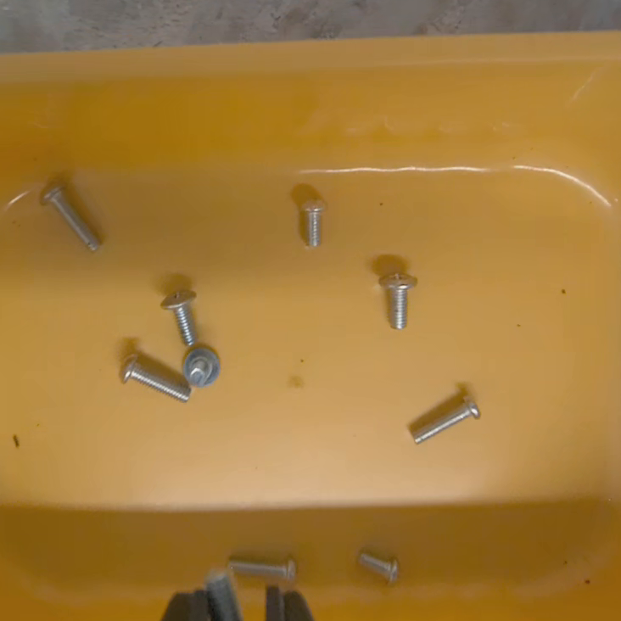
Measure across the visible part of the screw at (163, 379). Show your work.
Real size ≈ 2.2 cm
Edges: (123, 366), (190, 388)
Size in the image = sqrt((190 - 123)^2 + (388 - 366)^2) = 71 px
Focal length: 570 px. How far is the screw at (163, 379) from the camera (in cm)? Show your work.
Distance = focal length * real size / size in the image = 570 * 2.2 / 71 = 17.7 cm
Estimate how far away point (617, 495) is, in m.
0.185
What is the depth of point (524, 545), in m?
0.188
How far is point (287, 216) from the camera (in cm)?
17.9
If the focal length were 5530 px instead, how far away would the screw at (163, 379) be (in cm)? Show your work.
Distance = focal length * real size / size in the image = 5530 * 2.2 / 71 = 171.4 cm
